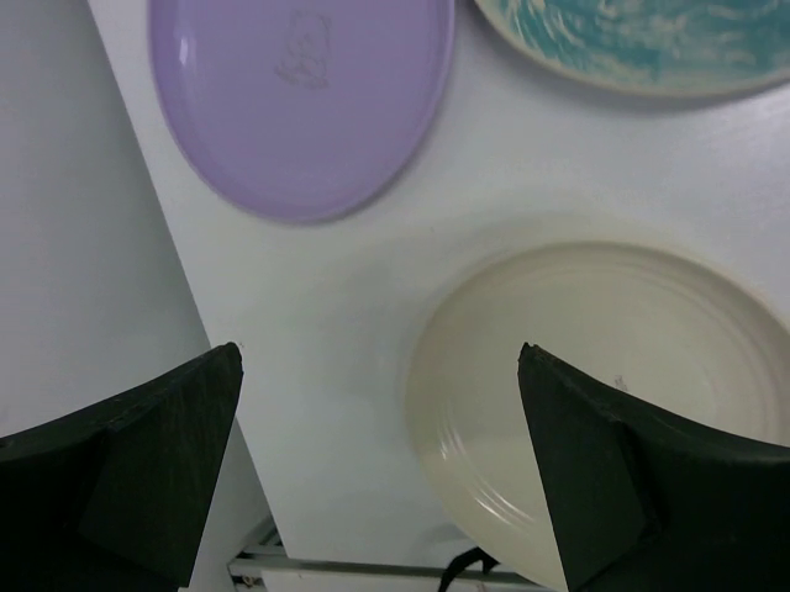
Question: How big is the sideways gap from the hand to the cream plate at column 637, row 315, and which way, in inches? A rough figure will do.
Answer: I'd say 5 in right.

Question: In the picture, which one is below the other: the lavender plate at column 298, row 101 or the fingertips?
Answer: The fingertips appear below the lavender plate at column 298, row 101 in the picture.

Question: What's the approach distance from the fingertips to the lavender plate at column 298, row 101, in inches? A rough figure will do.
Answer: Close to 8 in.

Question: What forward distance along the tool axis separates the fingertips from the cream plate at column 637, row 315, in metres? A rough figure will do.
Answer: Estimated 0.06 m.

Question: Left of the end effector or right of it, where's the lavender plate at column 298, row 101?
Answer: Left, judging by the image.

